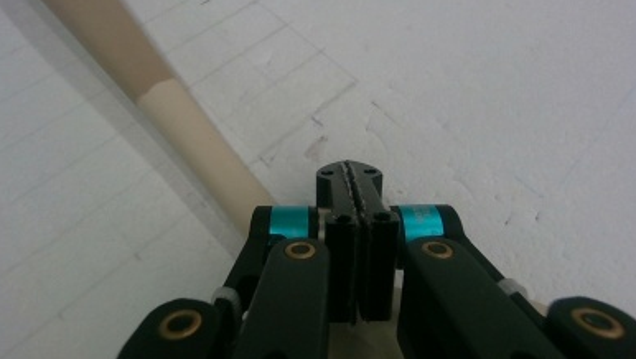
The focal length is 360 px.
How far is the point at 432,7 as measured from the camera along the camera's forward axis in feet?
0.493

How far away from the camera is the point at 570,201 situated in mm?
114

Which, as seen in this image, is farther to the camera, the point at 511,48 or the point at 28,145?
the point at 511,48

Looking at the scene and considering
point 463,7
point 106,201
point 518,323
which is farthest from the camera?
point 463,7

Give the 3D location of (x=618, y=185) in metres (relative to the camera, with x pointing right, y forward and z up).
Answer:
(0.097, 0.117, -0.002)

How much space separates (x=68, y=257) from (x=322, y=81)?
9.7 centimetres

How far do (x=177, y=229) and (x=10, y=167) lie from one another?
0.059 meters

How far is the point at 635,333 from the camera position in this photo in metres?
0.053

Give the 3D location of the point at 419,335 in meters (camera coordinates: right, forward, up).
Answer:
(0.019, 0.066, -0.029)

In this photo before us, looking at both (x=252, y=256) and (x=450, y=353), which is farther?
(x=252, y=256)

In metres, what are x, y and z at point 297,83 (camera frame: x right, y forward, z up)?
(-0.007, 0.129, 0.035)

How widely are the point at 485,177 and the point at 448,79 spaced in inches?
1.58

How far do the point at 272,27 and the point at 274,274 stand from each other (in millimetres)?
110

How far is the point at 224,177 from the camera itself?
0.110 m

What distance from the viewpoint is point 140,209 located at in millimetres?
105

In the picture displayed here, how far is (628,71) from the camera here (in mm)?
139

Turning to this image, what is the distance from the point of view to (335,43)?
13.8cm

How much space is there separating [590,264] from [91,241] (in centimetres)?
14.4

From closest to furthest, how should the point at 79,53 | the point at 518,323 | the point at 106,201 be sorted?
the point at 518,323
the point at 106,201
the point at 79,53

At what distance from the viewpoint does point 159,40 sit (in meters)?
0.135

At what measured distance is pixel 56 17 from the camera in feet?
0.455

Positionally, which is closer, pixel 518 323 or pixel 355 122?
pixel 518 323

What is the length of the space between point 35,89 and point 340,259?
0.408 ft
